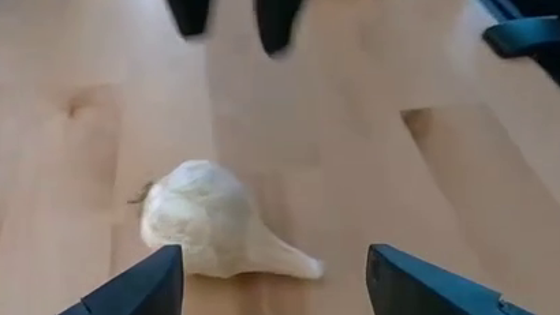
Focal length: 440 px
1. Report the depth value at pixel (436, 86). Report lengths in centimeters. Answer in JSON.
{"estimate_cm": 24.9}
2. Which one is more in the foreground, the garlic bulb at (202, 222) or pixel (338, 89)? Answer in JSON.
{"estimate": "garlic bulb at (202, 222)"}
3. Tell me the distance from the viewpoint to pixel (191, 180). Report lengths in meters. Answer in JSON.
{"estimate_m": 0.147}
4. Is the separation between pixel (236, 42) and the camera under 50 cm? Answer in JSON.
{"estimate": true}
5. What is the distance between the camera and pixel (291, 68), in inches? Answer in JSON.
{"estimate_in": 10.1}
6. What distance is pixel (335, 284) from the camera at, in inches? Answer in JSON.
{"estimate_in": 6.4}
